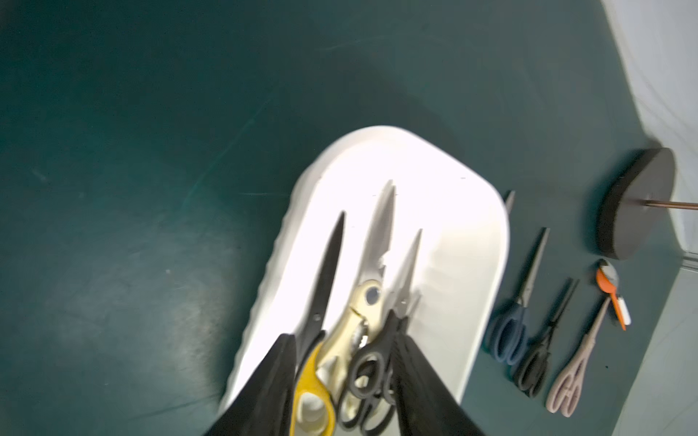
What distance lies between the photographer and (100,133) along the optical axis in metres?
0.129

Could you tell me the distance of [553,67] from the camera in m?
0.280

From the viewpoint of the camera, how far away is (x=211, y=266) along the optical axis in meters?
0.159

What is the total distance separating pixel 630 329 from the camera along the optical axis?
0.465 metres

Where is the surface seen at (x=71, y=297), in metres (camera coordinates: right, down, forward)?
(-0.150, 0.043, 0.132)

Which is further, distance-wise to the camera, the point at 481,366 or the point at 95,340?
the point at 481,366

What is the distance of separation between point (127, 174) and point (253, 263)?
85 mm

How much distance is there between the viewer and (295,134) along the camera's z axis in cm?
17.0

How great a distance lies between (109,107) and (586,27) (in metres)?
0.481

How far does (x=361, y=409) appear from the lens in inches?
7.73

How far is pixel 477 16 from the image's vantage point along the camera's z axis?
0.739 ft

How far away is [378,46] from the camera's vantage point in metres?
0.188

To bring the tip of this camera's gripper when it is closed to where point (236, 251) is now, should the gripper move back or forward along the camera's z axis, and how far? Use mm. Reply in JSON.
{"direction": "forward", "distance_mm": 69}

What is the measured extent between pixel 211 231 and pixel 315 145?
0.088 meters

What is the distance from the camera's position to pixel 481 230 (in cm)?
19.3

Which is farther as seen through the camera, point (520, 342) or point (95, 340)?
point (520, 342)

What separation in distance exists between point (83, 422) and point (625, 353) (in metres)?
0.779

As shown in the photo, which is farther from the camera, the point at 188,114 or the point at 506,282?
the point at 506,282

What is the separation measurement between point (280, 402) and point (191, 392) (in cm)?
12.7

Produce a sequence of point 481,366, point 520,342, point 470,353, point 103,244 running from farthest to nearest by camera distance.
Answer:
point 520,342 > point 481,366 > point 470,353 > point 103,244

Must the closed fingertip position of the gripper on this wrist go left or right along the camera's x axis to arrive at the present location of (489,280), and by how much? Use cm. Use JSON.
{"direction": "right", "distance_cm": 10.8}

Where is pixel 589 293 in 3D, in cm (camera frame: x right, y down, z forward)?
(38.1, 11.8, 38.0)

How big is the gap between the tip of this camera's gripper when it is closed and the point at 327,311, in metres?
0.106

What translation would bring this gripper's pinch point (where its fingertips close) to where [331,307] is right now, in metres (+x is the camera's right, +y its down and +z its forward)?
(-0.012, 0.022, 0.104)

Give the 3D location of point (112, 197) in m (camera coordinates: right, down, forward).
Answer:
(-0.129, -0.008, 0.134)

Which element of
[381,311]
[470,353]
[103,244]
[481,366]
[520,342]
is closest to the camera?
[103,244]

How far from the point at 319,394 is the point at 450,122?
0.791ft
